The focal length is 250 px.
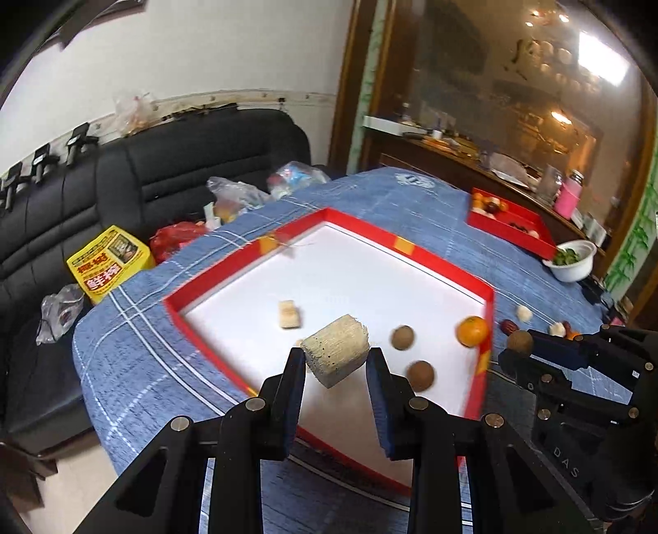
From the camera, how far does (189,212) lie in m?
0.84

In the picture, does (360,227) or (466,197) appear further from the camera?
(466,197)

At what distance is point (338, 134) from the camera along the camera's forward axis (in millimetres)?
1248

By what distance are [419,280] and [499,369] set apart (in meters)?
0.14

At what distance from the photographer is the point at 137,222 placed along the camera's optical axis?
73.2 cm

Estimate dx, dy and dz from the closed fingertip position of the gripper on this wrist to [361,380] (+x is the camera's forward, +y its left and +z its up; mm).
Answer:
(62, -24, -36)

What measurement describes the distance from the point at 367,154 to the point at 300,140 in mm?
356

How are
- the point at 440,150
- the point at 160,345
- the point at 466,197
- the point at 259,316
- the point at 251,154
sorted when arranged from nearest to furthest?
the point at 160,345 < the point at 259,316 < the point at 466,197 < the point at 440,150 < the point at 251,154

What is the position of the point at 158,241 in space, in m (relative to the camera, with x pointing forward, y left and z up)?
(0.614, 0.512, 0.148)

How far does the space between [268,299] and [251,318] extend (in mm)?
28

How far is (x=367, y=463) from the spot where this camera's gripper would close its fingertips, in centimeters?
8.8

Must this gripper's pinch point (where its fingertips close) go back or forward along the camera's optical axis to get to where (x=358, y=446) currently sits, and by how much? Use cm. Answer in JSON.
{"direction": "forward", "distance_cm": 2.2}

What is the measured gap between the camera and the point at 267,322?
0.726ft

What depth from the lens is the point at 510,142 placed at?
731 mm

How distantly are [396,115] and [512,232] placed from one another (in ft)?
3.21

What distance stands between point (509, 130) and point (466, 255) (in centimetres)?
89.6

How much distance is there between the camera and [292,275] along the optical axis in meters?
0.27

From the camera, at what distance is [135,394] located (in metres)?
0.14

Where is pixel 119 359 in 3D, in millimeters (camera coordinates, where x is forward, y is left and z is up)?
(150, 175, -56)

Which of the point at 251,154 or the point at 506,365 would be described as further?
the point at 251,154

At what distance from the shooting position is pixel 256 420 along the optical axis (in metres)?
0.07

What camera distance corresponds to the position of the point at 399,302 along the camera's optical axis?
0.27 m

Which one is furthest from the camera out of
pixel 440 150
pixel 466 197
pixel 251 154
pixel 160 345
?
pixel 251 154

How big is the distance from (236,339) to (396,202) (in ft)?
1.39

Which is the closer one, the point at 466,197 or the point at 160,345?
the point at 160,345

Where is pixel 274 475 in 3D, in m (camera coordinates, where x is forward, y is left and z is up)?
(0.130, 0.036, -0.119)

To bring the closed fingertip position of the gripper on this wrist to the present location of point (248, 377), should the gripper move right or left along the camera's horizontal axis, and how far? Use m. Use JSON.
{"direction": "left", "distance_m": 0.063}
